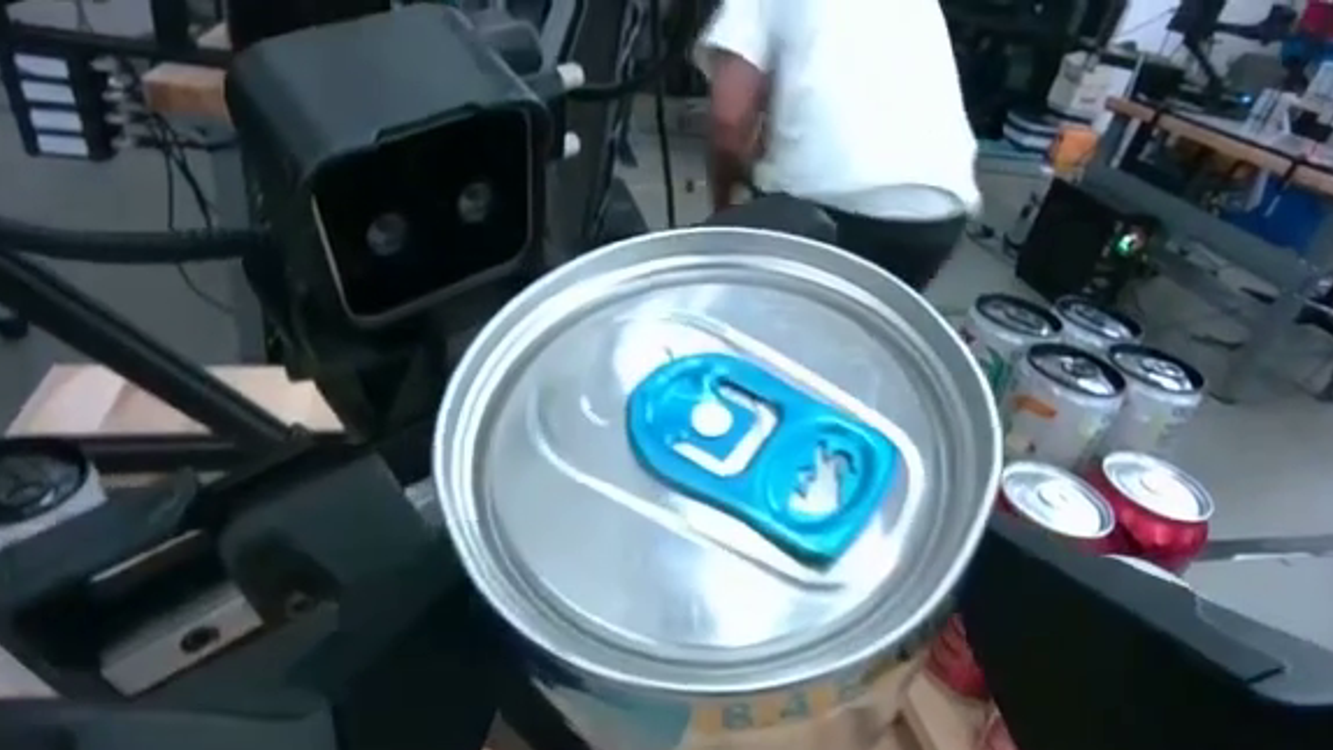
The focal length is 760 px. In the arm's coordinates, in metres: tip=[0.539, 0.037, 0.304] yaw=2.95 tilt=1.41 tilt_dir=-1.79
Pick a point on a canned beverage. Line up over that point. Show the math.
Canned beverage: at (1164, 381)
Spot straight below the gripper: (754, 539)
Error right in the picture ≈ 0.275 m
Error up in the picture ≈ 0.288 m
Picture right, in the arm's axes = (cos(yaw), sin(yaw)) = (cos(2.95), sin(2.95)) = (-0.982, 0.190)
Picture up, in the arm's axes = (-sin(yaw), cos(yaw)) = (-0.190, -0.982)
Move = error right * picture right + error up * picture up = 0.275 * (-0.982, 0.190) + 0.288 * (-0.190, -0.982) = (-0.325, -0.231) m
Target = tip + move = (0.539, 0.037) + (-0.325, -0.231) = (0.214, -0.194) m
Length of the move = sqrt((-0.325)^2 + (-0.231)^2) = 0.399 m
Lined up before moving (within 0.02 m)? 0.399 >= 0.02, so no
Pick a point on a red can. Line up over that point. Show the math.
Red can: at (1159, 498)
Spot straight below the gripper: (754, 539)
Error right in the picture ≈ 0.251 m
Error up in the picture ≈ 0.221 m
Picture right, in the arm's axes = (cos(yaw), sin(yaw)) = (cos(2.95), sin(2.95)) = (-0.982, 0.190)
Picture up, in the arm's axes = (-sin(yaw), cos(yaw)) = (-0.190, -0.982)
Move = error right * picture right + error up * picture up = 0.251 * (-0.982, 0.190) + 0.221 * (-0.190, -0.982) = (-0.288, -0.169) m
Target = tip + move = (0.539, 0.037) + (-0.288, -0.169) = (0.251, -0.132) m
Length of the move = sqrt((-0.288)^2 + (-0.169)^2) = 0.334 m
Lined up before moving (within 0.02 m)? 0.334 >= 0.02, so no
